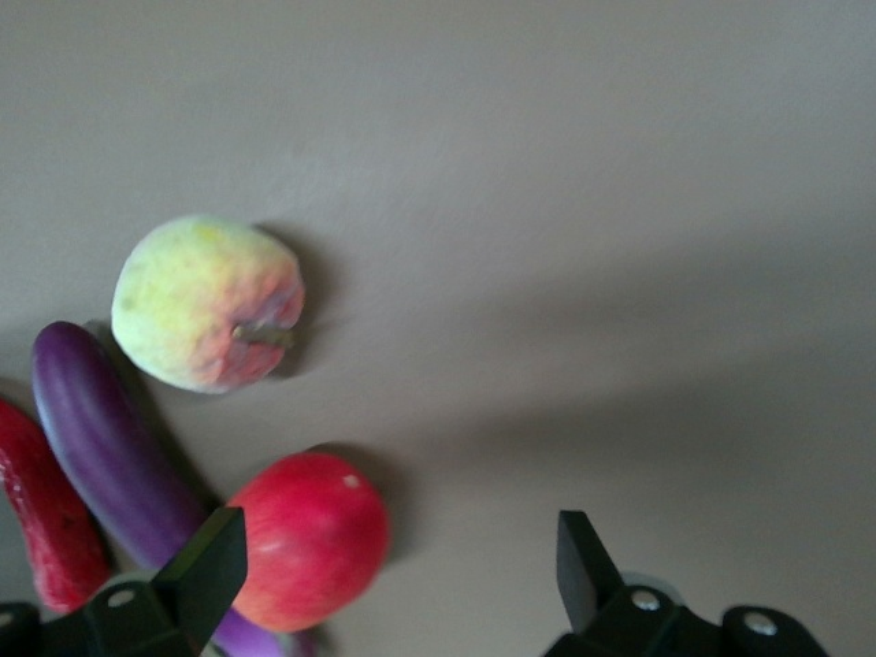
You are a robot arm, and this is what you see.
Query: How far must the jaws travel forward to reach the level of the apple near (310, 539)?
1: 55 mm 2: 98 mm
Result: 1: 55 mm
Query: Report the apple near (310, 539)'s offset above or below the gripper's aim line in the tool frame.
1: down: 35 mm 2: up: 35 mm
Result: 1: down: 35 mm
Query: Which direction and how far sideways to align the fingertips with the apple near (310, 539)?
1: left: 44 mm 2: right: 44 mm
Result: 1: left: 44 mm
